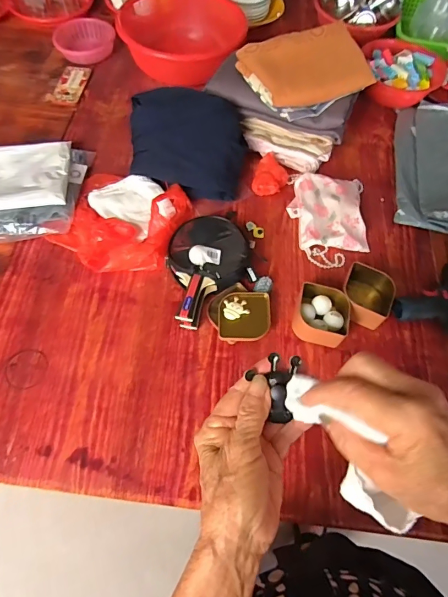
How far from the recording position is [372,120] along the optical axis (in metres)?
1.086

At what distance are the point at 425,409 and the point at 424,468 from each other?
33 millimetres

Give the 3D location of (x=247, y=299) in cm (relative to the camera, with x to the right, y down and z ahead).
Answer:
(4.8, 0.2, 81.2)

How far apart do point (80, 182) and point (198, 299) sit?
0.416 meters

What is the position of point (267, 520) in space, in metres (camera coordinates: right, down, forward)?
(0.029, 0.149, 0.272)

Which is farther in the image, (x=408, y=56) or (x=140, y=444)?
(x=408, y=56)

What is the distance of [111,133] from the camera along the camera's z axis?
1.040 metres

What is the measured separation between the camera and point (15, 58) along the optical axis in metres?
1.188

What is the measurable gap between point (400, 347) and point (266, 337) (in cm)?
26.3

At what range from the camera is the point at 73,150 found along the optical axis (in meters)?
0.967

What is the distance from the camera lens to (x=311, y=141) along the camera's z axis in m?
0.960

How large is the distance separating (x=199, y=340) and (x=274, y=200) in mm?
394

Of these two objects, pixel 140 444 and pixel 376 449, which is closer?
pixel 376 449

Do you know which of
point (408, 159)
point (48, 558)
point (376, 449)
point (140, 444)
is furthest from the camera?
point (48, 558)

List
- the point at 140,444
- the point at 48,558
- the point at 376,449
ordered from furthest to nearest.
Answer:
1. the point at 48,558
2. the point at 140,444
3. the point at 376,449

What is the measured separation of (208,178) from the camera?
0.921 metres

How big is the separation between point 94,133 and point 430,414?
1044mm

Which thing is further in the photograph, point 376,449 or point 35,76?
point 35,76

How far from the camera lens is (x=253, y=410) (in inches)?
11.76

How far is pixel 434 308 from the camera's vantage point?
79.5 centimetres

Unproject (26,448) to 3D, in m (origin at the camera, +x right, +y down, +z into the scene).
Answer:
(-0.331, 0.253, 0.684)

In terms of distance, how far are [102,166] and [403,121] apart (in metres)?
0.793

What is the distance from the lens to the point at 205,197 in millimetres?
932
